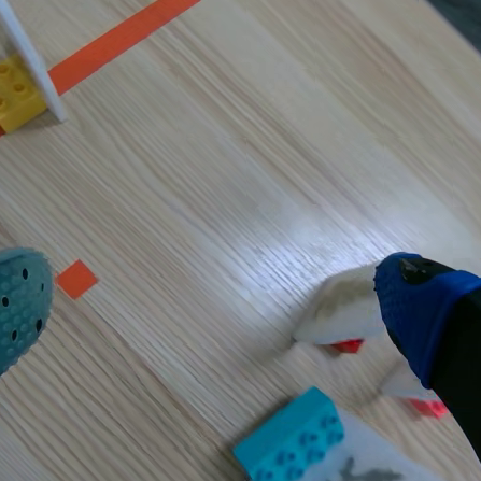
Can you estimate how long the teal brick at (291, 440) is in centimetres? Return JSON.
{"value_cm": 6.4}

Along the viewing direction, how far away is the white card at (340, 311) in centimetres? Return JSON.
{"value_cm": 25.0}

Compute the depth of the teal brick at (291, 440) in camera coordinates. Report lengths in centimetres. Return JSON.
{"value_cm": 24.3}

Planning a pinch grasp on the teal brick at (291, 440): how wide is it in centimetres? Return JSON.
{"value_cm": 3.7}

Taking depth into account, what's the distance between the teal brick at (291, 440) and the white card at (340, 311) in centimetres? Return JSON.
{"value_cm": 8.0}

